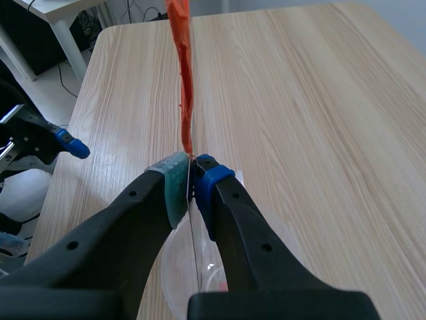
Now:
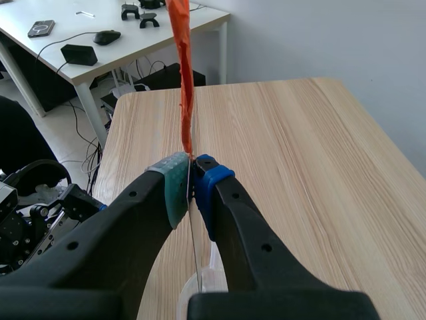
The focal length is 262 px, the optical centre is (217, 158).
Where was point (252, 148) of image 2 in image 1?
[262, 79]
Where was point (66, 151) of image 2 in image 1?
[60, 115]
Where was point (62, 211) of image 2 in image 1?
[11, 143]
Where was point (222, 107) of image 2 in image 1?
[224, 36]
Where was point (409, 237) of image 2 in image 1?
out of view
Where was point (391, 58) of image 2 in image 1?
out of view
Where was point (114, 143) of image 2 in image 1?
[93, 79]
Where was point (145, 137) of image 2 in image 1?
[131, 71]
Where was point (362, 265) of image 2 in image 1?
[412, 209]
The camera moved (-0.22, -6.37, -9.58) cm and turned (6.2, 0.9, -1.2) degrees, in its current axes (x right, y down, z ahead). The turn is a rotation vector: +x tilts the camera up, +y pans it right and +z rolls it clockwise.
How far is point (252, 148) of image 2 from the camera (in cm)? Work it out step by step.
Same point in image 1: (262, 79)
Lens distortion: small
With the camera's turn undone = (262, 79) rotated by (-6.2, -0.9, 1.2) degrees = (258, 110)
Shift in y = 110 - 148 = -38 px
Pixels from centre = 110 - 158 = -48 px
Depth = (focal length * move down - pixels from centre * move ahead) / shift = (262 * (-6.37) - (-48) * (-9.58)) / (-38) = (-1668.94 - 459.84) / (-38) = -2128.78 / (-38) = 56.0 cm
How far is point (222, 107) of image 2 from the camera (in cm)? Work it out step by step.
Same point in image 1: (224, 36)
Lens distortion: small
With the camera's turn undone = (224, 36) rotated by (-6.2, -0.9, 1.2) degrees = (222, 69)
Shift in y = 69 - 107 = -38 px
Pixels from centre = 69 - 158 = -89 px
Depth = (focal length * move down - pixels from centre * move ahead) / shift = (262 * (-6.37) - (-89) * (-9.58)) / (-38) = (-1668.94 - 852.62) / (-38) = -2521.56 / (-38) = 66.4 cm
